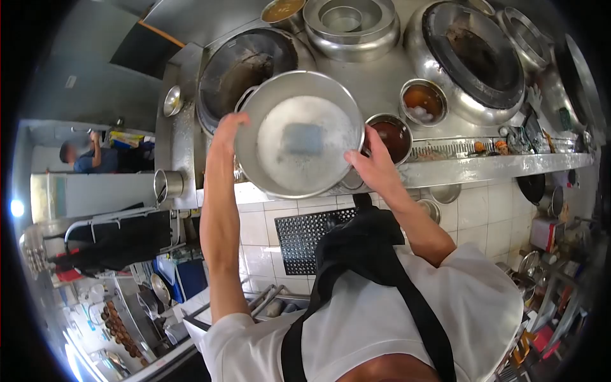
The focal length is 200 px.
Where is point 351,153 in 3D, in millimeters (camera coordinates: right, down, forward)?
(63, -61, 329)

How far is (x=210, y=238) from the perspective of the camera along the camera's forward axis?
1.071ft

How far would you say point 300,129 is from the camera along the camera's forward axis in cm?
46.3

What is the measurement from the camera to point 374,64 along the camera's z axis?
2.065ft

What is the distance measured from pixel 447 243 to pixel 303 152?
382 millimetres

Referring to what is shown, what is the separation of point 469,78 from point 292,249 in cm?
156.6

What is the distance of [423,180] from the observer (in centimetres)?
54.0

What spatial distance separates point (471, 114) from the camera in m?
0.48

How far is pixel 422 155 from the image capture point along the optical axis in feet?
1.94

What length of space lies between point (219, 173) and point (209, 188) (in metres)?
0.03

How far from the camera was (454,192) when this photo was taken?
1022 mm

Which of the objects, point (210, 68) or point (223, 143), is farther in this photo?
point (210, 68)

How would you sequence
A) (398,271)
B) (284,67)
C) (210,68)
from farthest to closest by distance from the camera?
(210,68)
(284,67)
(398,271)

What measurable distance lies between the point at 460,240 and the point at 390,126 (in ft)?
4.15

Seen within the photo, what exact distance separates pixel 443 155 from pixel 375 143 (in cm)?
41.2

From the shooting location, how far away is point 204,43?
2.535 ft

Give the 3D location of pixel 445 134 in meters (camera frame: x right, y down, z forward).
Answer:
(0.470, -0.195, 0.571)

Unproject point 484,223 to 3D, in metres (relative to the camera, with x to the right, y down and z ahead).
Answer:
(1.316, 0.269, 1.080)

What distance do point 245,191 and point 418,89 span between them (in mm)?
734

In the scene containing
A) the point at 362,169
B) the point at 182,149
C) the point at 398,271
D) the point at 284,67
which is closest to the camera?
the point at 398,271

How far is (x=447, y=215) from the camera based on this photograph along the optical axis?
121.2 centimetres

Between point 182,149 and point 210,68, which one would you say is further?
point 182,149

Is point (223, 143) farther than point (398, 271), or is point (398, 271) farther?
point (223, 143)
